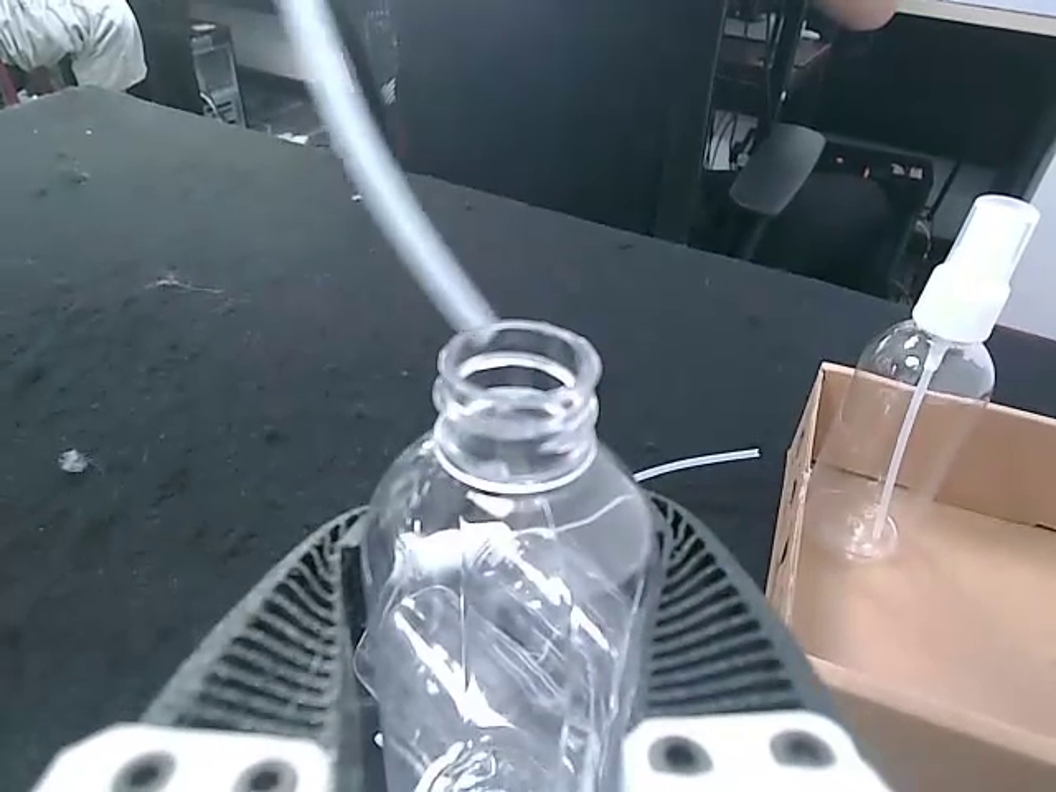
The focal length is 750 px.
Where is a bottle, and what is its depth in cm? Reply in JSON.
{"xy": [929, 362], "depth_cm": 28.2}
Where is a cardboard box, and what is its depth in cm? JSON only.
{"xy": [929, 639], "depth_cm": 28.6}
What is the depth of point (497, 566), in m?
0.104
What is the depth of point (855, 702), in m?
0.209
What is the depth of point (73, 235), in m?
0.482
